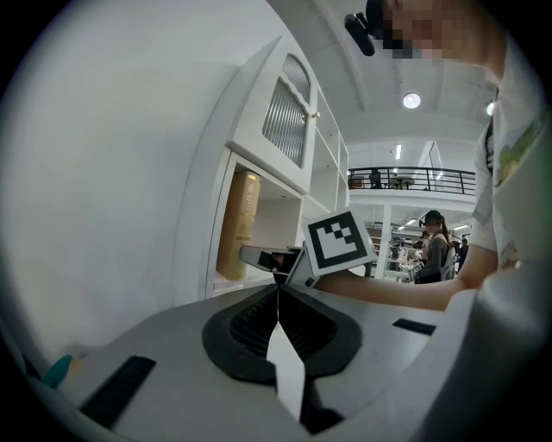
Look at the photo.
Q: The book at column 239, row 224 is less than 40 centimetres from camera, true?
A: yes
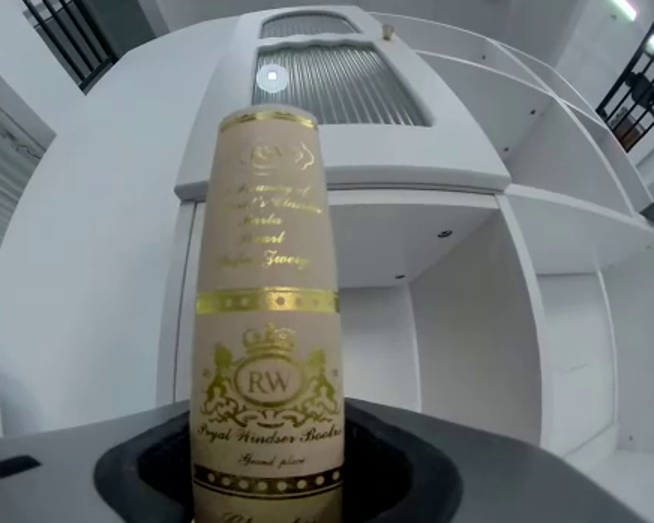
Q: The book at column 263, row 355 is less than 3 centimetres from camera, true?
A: no
